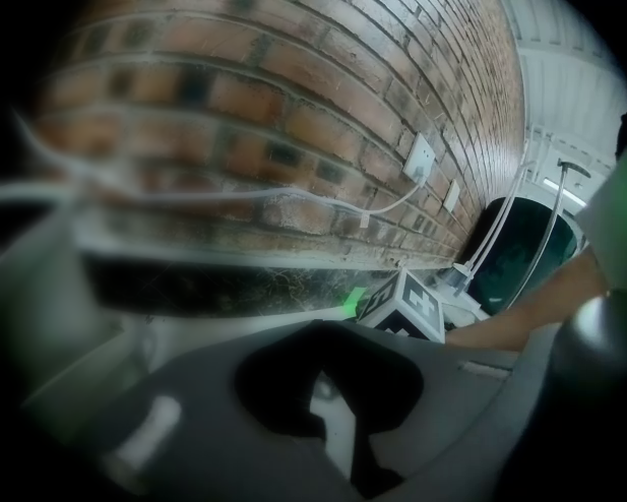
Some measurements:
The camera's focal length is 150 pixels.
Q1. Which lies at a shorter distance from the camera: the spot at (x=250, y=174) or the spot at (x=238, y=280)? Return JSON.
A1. {"value": "spot at (x=250, y=174)"}

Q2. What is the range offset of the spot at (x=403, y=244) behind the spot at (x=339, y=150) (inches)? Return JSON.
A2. {"value_in": 8}

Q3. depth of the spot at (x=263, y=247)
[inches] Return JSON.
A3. {"value_in": 9}

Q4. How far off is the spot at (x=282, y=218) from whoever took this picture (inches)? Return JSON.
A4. {"value_in": 8}

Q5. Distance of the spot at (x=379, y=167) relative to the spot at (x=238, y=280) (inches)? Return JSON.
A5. {"value_in": 12}

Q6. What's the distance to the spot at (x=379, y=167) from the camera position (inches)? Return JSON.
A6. {"value_in": 9}

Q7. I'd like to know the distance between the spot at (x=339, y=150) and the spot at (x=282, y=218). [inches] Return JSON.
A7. {"value_in": 5}

